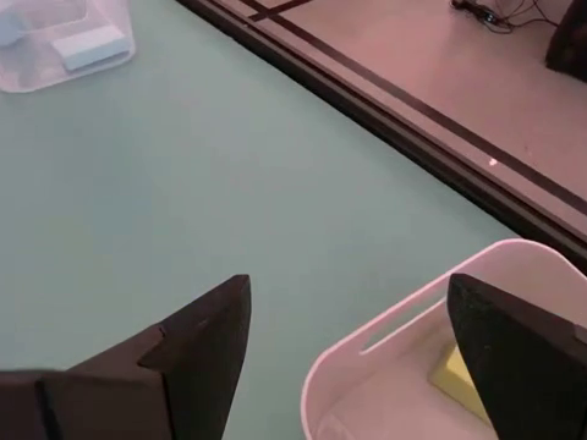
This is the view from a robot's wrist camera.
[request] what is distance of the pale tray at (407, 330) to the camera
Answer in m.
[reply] 0.189 m from the camera.
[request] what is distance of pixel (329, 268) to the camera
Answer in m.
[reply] 0.260 m from the camera.
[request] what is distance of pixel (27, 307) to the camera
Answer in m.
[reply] 0.239 m from the camera.
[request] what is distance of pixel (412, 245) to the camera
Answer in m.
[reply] 0.271 m from the camera.
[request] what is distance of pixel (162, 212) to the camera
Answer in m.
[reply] 0.284 m from the camera.
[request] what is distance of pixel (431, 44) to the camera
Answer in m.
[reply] 2.046 m from the camera.
